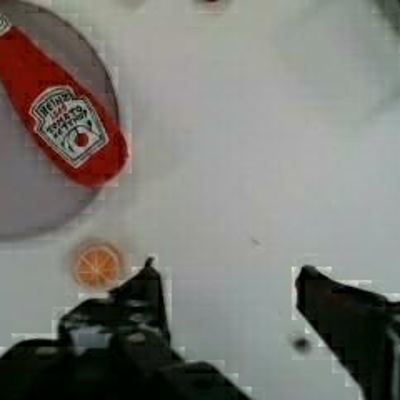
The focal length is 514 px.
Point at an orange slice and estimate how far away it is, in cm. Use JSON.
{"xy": [97, 265], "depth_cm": 54.4}
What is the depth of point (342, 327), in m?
0.15
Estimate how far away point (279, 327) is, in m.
0.55
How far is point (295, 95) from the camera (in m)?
0.56
